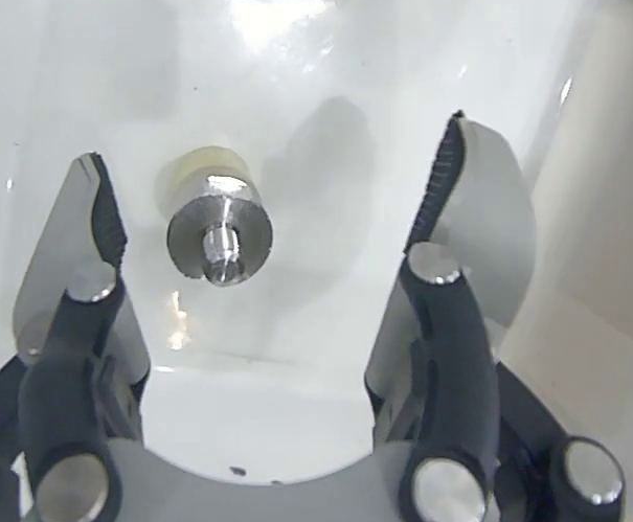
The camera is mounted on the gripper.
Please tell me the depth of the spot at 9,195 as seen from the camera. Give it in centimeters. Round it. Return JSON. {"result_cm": 15}
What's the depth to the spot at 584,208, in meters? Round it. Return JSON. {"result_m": 0.17}
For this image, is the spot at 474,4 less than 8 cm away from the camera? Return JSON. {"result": false}
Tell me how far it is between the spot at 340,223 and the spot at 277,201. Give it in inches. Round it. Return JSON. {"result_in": 1}
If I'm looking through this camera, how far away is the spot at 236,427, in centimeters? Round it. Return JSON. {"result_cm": 20}
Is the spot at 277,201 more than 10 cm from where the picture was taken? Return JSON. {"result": true}
